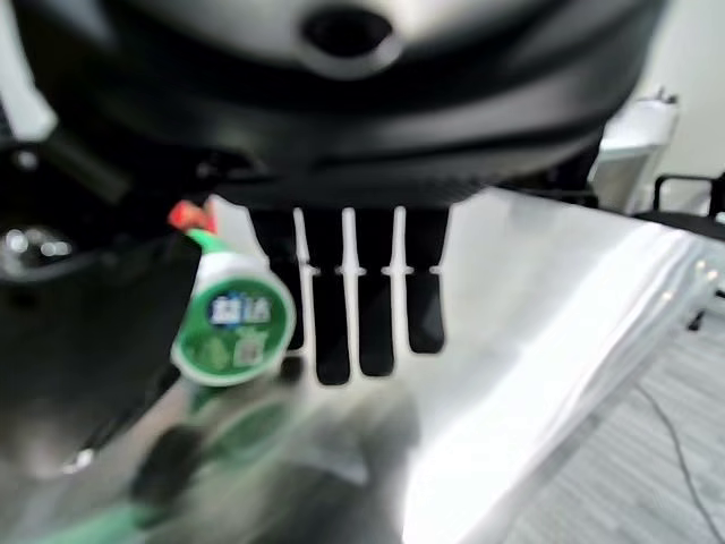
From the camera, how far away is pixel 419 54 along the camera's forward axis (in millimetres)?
45

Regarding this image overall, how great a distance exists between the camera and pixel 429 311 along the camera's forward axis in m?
0.125

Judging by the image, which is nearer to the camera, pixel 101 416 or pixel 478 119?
pixel 478 119

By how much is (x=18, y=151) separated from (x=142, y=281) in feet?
0.100

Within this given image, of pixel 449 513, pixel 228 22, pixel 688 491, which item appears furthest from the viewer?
pixel 688 491

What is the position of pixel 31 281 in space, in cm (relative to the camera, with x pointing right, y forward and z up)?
(-5.7, 6.1, 0.0)

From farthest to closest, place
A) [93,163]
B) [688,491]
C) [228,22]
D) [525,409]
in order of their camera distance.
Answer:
1. [688,491]
2. [525,409]
3. [93,163]
4. [228,22]

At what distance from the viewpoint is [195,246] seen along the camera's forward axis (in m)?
0.082

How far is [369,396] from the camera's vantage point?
0.480ft

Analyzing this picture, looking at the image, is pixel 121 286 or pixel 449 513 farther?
pixel 449 513

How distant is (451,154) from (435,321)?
7.9 centimetres

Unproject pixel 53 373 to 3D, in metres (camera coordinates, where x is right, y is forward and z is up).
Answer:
(-0.059, 0.068, -0.018)

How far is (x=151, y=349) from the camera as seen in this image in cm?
8.3

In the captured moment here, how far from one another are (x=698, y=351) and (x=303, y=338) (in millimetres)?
1758

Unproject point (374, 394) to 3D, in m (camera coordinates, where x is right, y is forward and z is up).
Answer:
(0.009, 0.147, -0.049)

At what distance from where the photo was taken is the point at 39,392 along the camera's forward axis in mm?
68

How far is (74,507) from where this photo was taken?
10.8 centimetres

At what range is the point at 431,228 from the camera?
0.371ft

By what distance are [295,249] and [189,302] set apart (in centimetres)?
5.2

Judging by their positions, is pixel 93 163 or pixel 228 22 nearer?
pixel 228 22

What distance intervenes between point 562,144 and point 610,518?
3.567 feet

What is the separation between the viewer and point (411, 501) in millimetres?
110
